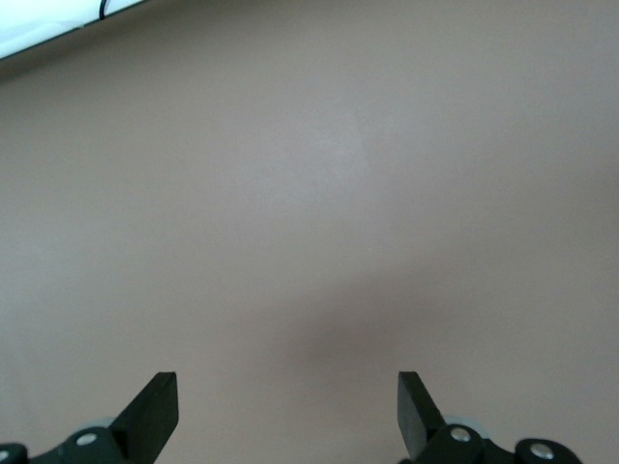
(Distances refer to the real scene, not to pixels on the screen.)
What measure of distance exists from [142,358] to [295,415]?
0.832ft

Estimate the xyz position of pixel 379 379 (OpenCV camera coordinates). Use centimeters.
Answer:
(9.9, 21.1, 55.1)

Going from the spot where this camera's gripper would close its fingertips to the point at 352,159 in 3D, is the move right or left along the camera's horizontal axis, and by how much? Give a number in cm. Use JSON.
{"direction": "right", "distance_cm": 6.7}

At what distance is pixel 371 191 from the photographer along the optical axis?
532 millimetres

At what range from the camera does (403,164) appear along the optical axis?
1.723 ft

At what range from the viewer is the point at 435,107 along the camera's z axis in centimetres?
51.5

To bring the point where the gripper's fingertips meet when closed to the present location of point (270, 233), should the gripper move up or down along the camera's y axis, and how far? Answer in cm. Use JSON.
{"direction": "up", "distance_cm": 6.6}

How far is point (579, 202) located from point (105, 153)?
0.684 metres

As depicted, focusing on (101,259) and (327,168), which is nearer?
(327,168)

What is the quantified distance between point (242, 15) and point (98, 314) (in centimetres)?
49.9

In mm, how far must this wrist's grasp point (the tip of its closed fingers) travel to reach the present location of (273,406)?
454

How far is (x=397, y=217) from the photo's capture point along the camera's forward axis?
53.2 centimetres

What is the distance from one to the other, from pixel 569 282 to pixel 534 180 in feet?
0.496

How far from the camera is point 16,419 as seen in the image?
61.0 centimetres

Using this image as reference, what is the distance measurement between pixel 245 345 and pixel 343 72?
0.423m

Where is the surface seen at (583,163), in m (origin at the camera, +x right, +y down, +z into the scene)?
(0.368, -0.098, 0.504)

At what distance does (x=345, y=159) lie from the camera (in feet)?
1.745

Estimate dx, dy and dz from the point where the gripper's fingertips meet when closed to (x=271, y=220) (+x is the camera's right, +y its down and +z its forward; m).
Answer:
(-0.050, -0.085, 0.384)

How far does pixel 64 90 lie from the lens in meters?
0.560

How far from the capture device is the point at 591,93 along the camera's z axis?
0.496m

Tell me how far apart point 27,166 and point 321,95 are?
0.466m

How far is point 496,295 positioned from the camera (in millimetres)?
527

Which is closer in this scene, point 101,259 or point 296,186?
point 296,186

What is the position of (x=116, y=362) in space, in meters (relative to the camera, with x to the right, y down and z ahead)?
(-0.309, 0.199, 0.587)

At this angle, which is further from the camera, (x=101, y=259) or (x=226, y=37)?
(x=101, y=259)
